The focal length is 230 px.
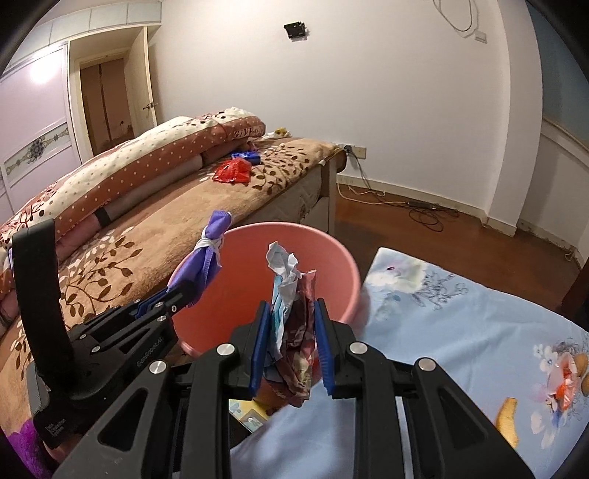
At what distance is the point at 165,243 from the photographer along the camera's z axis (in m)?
0.35

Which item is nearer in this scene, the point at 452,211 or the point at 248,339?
the point at 248,339

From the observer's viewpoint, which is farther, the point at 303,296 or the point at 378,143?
the point at 378,143

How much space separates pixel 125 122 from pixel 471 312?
3871 mm

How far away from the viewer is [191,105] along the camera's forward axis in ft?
6.16

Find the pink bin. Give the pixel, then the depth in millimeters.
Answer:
[331,265], 282 millimeters

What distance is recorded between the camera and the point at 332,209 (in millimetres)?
995

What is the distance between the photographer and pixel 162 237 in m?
0.36

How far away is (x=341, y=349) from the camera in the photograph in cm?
8.1

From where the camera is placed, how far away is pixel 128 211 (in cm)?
44.2

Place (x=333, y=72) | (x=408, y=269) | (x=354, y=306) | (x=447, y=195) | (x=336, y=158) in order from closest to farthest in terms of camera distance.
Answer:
(x=354, y=306) → (x=408, y=269) → (x=336, y=158) → (x=333, y=72) → (x=447, y=195)

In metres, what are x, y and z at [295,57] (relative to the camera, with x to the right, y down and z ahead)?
(0.022, -1.413, 1.219)

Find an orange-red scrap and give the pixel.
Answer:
[563, 391]

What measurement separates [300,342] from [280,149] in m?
0.74

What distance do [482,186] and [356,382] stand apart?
174.6 centimetres

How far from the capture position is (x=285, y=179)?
0.58 metres

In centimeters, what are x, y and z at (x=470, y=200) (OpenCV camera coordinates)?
(127.5, -35.8, 122.8)

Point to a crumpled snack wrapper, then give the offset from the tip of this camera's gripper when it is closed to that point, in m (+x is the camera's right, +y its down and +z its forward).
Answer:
(295,306), offset (0.000, -0.008, -0.017)

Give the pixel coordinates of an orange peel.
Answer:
(507, 420)

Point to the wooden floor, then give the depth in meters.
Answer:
(423, 214), 1.299 meters

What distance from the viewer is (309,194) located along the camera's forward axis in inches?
29.89

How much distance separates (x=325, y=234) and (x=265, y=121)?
5.809 ft

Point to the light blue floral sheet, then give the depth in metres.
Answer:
(460, 332), 0.193 metres
